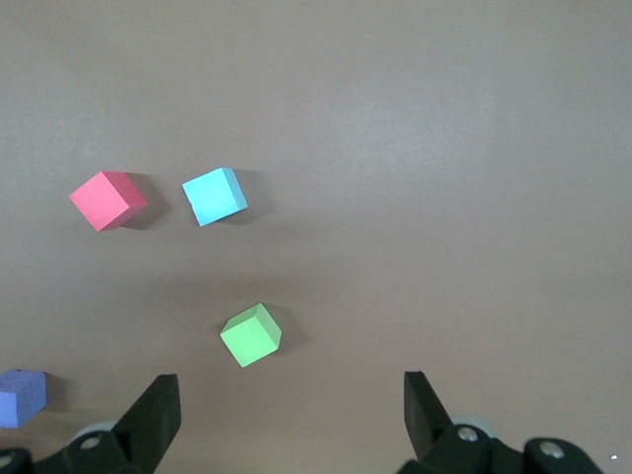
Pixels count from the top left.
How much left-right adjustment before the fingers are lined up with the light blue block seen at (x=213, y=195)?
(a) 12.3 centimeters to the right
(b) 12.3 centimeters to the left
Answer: b
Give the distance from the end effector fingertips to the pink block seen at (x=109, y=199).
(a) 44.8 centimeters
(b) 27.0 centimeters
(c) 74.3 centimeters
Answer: a
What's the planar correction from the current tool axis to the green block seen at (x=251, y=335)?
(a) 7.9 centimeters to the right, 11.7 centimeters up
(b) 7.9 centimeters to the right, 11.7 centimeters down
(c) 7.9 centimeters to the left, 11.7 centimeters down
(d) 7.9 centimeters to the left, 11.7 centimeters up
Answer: c
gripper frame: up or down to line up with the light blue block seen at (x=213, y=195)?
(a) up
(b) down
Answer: a
